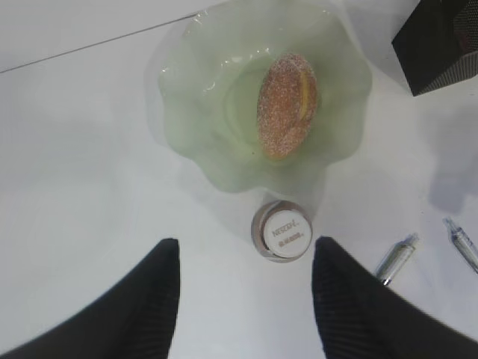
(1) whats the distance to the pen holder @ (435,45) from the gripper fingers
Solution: 13 inches
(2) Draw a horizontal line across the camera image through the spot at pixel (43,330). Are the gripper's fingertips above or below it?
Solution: above
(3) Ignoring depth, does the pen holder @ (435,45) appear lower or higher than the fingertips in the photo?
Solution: higher
